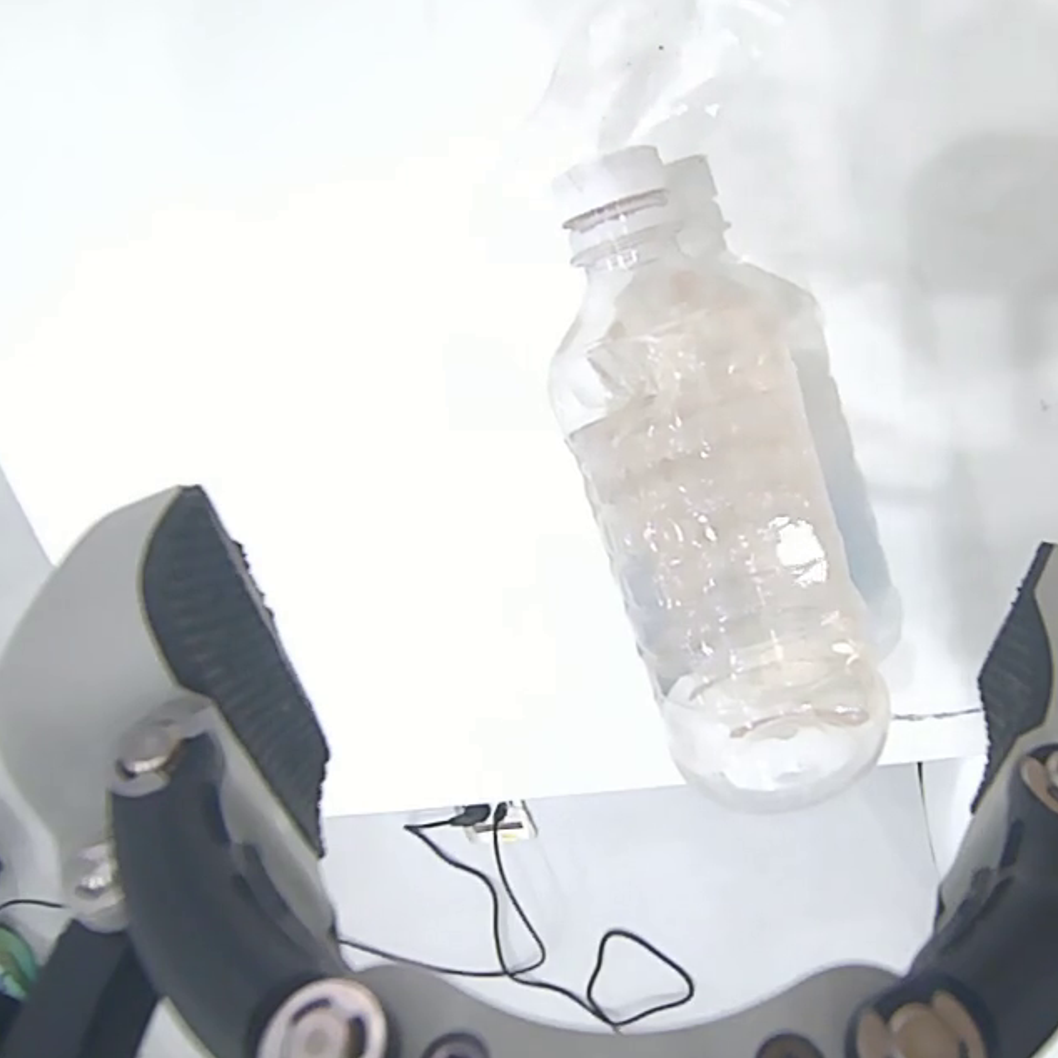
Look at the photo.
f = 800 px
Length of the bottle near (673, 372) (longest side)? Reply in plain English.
0.178 meters or so.
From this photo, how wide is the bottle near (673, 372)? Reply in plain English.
Roughly 0.062 meters.
